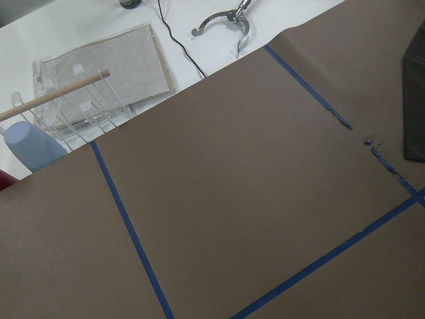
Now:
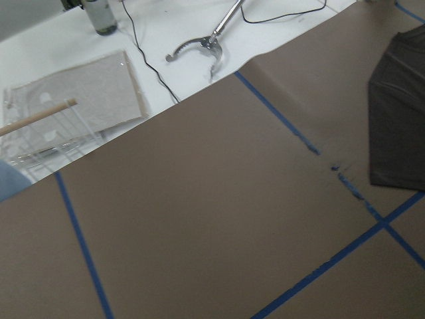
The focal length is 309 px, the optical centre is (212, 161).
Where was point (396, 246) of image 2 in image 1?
out of view
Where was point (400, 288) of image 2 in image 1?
out of view
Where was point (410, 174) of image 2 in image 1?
out of view
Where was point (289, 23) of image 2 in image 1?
out of view
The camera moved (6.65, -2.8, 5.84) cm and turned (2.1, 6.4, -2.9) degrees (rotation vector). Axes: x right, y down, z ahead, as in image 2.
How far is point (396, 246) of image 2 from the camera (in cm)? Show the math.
Match in image 1: out of view, so can't triangulate
Depth by eye ~ 42.6 cm
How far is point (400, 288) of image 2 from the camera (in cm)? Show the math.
Match in image 1: out of view, so can't triangulate
Depth by eye ~ 39.9 cm
